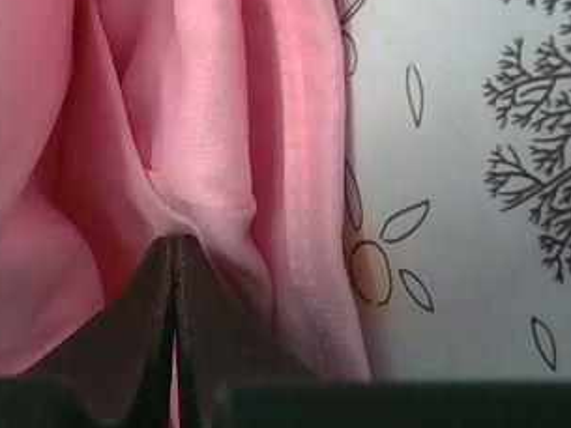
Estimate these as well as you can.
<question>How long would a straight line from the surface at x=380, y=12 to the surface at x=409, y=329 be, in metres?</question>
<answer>0.043 metres</answer>
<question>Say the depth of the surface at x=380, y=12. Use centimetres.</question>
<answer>9.8 centimetres</answer>
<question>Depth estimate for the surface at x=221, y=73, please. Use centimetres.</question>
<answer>10.7 centimetres</answer>
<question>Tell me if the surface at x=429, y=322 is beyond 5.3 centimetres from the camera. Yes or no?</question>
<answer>yes</answer>
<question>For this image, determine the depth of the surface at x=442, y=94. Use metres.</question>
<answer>0.092 metres</answer>
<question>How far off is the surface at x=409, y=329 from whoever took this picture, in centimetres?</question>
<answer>10.5 centimetres</answer>
